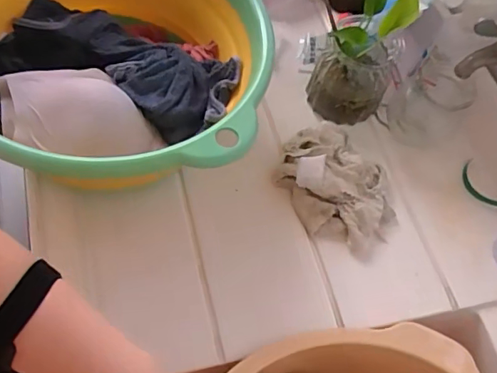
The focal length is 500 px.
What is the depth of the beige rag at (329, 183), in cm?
59.1
